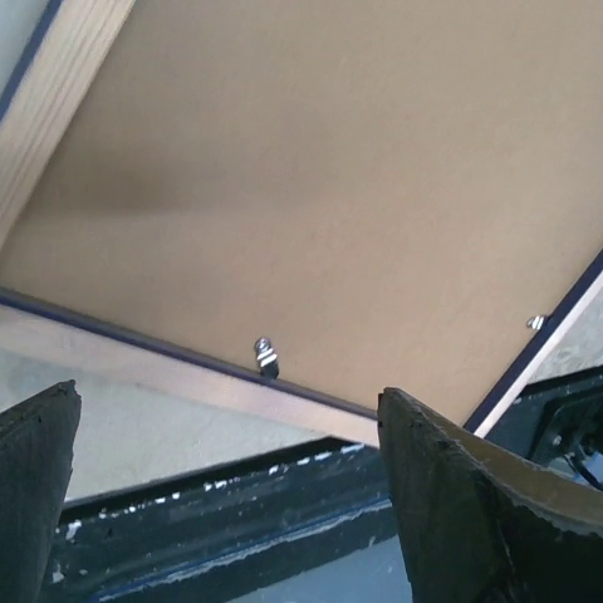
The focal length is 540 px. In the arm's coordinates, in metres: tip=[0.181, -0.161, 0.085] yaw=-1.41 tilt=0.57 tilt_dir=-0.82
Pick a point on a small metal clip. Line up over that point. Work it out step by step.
Small metal clip: pixel (265, 356)
Where the gripper would land: (145, 282)
Gap right in the picture ≈ 0.053 m
Gap up in the picture ≈ -0.051 m
Picture right, in the arm's axes = (cos(yaw), sin(yaw)) = (cos(-1.41), sin(-1.41)) = (0.160, -0.987)
Picture up, in the arm's axes = (-sin(yaw), cos(yaw)) = (0.987, 0.160)
Move = gap right × picture right + gap up × picture up = 0.053 × (0.160, -0.987) + (-0.051) × (0.987, 0.160) = (-0.042, -0.060) m
New position = tip + move = (0.181, -0.161) + (-0.042, -0.060) = (0.139, -0.221) m
Distance to move = √((-0.042)² + (-0.060)²) = 0.073 m
Lined up before the move (within 0.02 m)? 0.073 ≥ 0.02, so no
